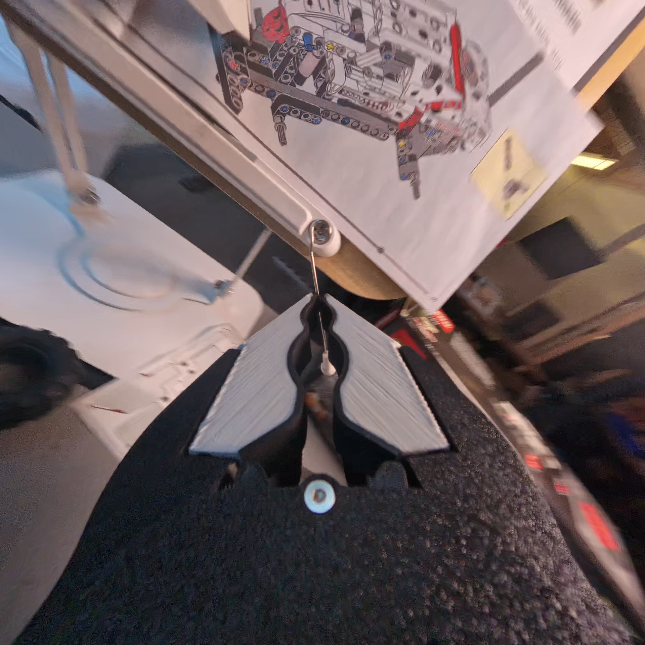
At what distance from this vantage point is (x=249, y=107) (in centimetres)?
11.9

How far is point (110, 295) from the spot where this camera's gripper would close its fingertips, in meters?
0.175

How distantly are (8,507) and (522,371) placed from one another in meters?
2.097

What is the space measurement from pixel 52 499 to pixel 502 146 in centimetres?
29.0

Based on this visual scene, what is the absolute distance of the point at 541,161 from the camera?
139mm

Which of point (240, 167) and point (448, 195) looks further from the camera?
point (448, 195)

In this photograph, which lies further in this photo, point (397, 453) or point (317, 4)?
point (317, 4)

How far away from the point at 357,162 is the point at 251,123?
0.051 m

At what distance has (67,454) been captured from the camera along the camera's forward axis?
0.151 meters

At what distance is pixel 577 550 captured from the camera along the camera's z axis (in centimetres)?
17.9

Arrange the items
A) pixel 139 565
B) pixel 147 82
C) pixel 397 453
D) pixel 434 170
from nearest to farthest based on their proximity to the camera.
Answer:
1. pixel 139 565
2. pixel 397 453
3. pixel 147 82
4. pixel 434 170

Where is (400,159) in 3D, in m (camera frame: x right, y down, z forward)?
(0.038, -0.080, 0.132)

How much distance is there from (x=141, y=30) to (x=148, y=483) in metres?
0.164

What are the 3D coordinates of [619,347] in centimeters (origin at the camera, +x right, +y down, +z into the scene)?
(358.2, 30.6, 326.2)

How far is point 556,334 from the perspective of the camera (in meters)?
3.901

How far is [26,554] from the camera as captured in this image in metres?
0.124

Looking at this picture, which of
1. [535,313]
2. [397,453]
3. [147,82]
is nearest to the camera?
[397,453]

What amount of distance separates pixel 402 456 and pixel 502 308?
186.8cm

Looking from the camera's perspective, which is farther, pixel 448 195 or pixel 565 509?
pixel 565 509

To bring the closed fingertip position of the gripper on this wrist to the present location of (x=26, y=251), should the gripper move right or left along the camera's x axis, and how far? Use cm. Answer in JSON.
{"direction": "left", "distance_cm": 21.3}

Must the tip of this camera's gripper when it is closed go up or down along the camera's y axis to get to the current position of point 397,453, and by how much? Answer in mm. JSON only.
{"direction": "down", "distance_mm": 45}

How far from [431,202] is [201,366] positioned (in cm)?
20.5

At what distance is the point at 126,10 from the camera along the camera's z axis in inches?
4.20

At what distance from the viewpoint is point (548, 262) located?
134.3cm

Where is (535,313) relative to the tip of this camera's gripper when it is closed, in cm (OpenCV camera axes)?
(121.1, -3.8, 138.2)

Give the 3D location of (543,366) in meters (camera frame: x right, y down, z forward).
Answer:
(3.160, 0.626, 3.865)

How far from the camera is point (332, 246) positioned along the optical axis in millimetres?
132
